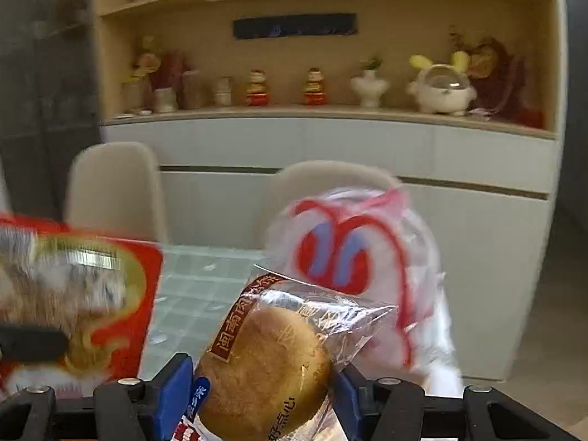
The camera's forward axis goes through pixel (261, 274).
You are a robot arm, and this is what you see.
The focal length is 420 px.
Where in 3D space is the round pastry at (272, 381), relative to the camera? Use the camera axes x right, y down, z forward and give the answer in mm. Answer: (5, 34, 120)
